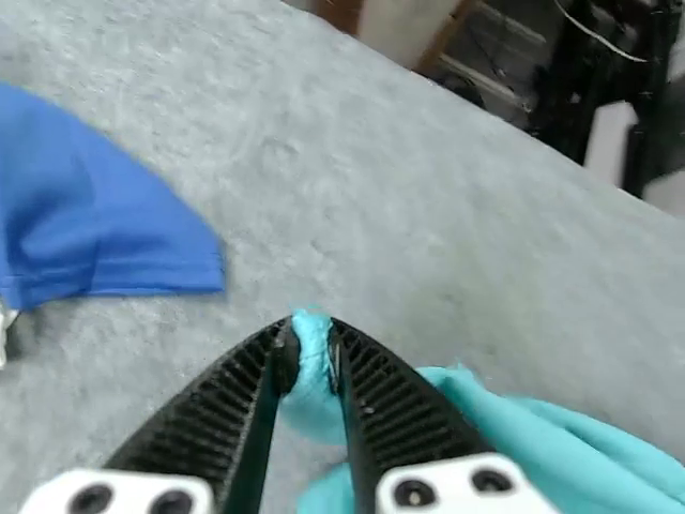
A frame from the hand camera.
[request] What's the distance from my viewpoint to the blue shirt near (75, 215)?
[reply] 24.0 centimetres.
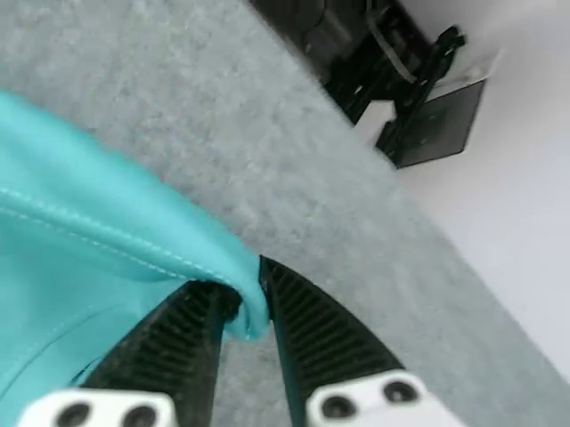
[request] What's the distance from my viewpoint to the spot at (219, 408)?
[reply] 21.6 centimetres.
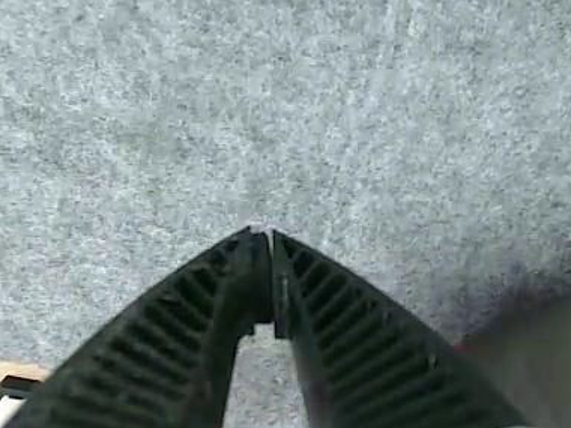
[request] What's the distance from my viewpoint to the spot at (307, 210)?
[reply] 24.2 centimetres.
